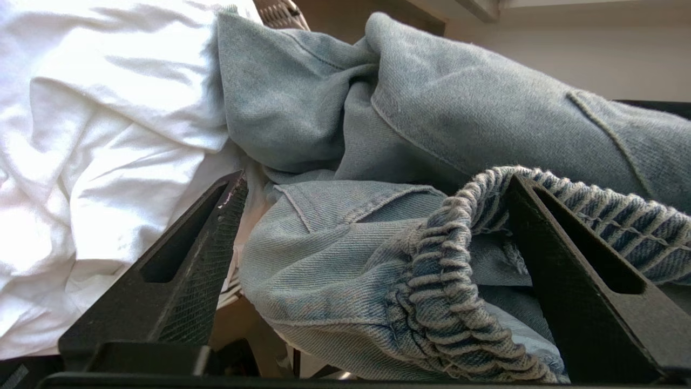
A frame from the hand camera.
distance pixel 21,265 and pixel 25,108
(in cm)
About 10.2 cm, straight-line.
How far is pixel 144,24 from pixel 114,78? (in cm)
It comes to 3.8 cm.
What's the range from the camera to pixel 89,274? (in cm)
Roughly 27.3 cm from the viewpoint.
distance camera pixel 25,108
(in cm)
Its depth is about 20.1 cm.
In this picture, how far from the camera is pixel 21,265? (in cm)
It's 22.7 cm away.
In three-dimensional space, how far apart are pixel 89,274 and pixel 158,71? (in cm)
Straight line: 17.0 cm.
